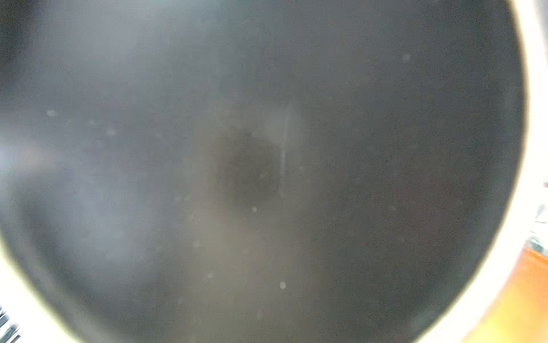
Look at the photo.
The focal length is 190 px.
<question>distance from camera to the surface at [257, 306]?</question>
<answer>2.2 in</answer>
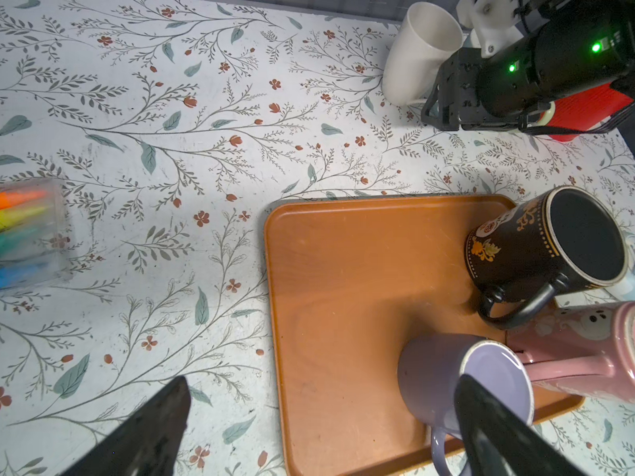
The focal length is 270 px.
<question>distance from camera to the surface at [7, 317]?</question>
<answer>9.2 in</answer>
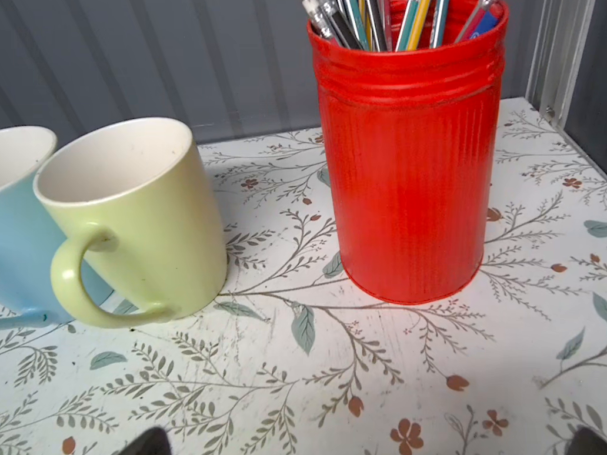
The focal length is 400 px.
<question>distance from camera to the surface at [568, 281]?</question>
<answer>9.3 in</answer>
